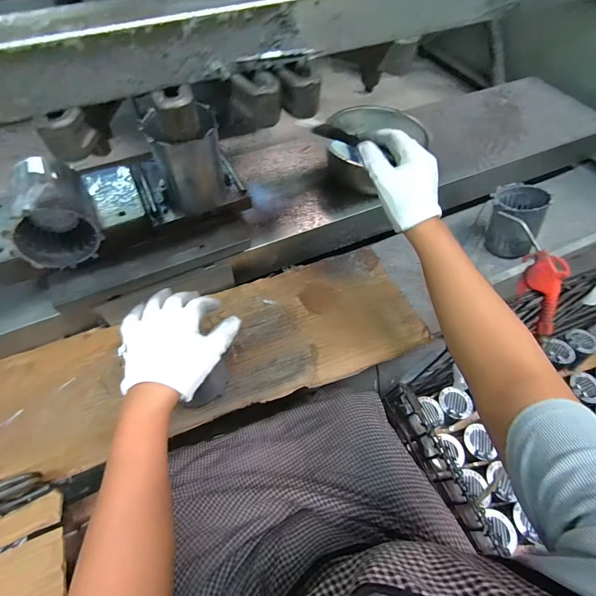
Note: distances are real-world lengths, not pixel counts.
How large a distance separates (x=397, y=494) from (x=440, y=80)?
124.8 centimetres

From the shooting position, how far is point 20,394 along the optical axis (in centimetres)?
45.0

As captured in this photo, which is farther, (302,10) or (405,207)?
(405,207)

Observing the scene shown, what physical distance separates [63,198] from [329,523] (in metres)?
0.562

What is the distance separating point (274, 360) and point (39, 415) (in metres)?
0.337

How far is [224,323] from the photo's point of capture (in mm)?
381

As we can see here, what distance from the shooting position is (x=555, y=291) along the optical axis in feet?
1.736

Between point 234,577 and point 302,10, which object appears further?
point 234,577

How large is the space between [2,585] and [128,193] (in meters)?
0.501

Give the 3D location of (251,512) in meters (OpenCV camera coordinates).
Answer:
(-0.078, 0.354, 0.513)

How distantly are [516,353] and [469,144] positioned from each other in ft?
1.807

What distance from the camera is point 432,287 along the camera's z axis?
40.5 cm

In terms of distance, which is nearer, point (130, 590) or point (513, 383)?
point (130, 590)

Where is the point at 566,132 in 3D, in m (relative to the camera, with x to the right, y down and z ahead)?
(0.585, -0.359, 0.760)

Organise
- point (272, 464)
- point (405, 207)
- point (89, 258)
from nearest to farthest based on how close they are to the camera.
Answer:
point (405, 207)
point (89, 258)
point (272, 464)

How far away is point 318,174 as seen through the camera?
0.641 meters

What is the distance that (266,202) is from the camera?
0.610m

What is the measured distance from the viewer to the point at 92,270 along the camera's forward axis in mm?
450

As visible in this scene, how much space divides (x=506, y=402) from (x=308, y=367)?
245mm

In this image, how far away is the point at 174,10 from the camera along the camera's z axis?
233 millimetres

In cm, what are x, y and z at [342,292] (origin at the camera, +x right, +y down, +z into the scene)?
(7.4, -0.7, 55.6)

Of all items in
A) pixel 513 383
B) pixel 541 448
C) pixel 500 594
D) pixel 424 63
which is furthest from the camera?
pixel 424 63

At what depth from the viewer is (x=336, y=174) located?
644 mm
